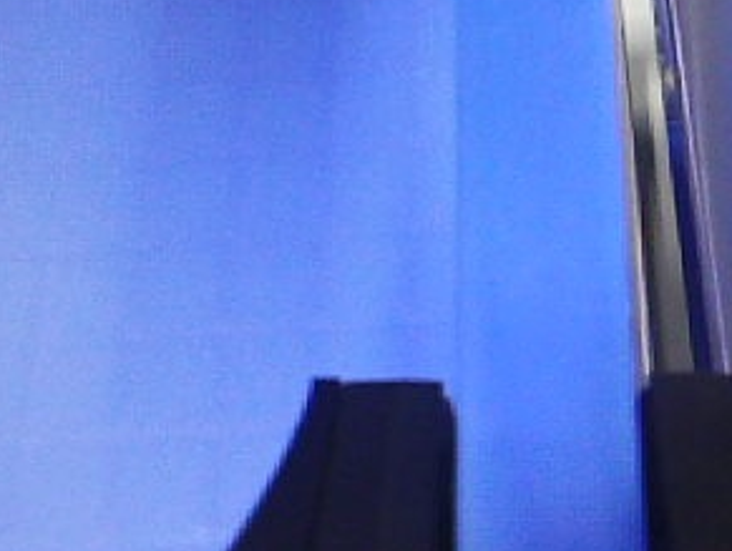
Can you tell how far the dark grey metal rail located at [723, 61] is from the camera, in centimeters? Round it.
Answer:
36 cm
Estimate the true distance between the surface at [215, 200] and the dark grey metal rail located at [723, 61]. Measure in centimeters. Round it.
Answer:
17 cm
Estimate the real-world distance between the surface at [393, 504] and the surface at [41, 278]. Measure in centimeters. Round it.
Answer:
20 cm
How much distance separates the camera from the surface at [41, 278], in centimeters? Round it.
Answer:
28 cm
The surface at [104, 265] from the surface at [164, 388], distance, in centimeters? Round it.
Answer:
3 cm
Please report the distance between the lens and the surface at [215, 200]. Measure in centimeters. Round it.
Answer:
28 cm
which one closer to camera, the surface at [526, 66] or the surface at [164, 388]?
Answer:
the surface at [526, 66]
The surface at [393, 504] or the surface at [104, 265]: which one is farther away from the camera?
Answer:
the surface at [104, 265]
